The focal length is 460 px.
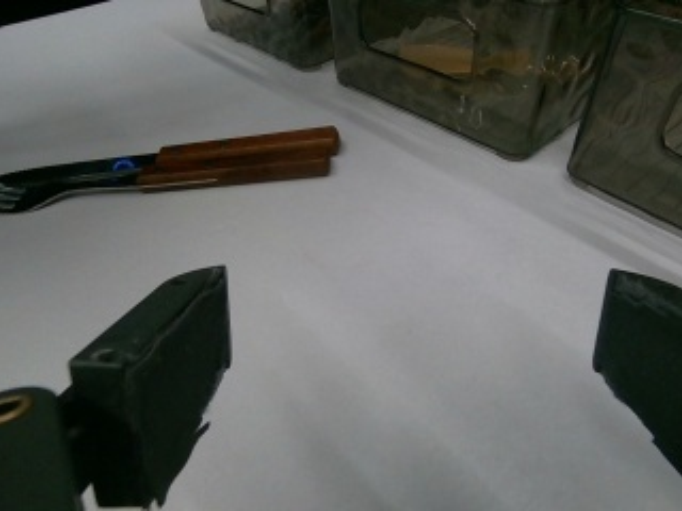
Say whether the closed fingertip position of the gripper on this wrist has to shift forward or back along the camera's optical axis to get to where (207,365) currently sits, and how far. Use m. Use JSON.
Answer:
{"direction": "back", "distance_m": 0.029}

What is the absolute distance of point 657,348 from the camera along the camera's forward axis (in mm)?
73

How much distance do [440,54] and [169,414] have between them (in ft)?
0.724

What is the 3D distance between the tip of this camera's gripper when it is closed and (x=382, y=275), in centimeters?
7.4

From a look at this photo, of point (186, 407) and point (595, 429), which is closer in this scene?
point (186, 407)

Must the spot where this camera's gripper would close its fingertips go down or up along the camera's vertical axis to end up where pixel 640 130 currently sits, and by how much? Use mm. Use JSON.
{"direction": "up", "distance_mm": 56}

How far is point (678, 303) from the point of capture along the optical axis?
0.072 meters

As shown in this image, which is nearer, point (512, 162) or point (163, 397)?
point (163, 397)

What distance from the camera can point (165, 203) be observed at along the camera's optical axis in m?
0.237

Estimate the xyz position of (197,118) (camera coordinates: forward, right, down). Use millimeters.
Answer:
(299, -91, -87)

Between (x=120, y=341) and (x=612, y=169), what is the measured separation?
202 mm

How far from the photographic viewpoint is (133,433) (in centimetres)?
6.2

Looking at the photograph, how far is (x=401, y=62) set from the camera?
25.5 cm

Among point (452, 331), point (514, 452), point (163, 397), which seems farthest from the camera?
point (452, 331)

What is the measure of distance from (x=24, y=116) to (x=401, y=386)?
0.323 m

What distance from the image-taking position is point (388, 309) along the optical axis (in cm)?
17.3

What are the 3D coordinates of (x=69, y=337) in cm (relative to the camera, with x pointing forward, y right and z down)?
(18.1, -10.3, 3.1)

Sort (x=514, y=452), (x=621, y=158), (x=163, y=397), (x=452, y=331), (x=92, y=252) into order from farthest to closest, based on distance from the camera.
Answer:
(x=92, y=252) > (x=621, y=158) > (x=452, y=331) > (x=514, y=452) > (x=163, y=397)

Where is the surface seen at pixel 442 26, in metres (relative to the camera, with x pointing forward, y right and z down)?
(0.224, 0.050, -0.113)

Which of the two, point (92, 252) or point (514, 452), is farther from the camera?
point (92, 252)

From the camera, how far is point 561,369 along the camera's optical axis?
0.148 meters

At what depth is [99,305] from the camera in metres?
0.191

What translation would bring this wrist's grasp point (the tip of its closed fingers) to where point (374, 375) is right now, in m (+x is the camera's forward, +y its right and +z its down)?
(0.043, -0.004, 0.034)

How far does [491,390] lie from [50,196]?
23.4 cm

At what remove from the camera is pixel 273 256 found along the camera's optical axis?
0.659 ft

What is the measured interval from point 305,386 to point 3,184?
0.697ft

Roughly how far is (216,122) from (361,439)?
0.222m
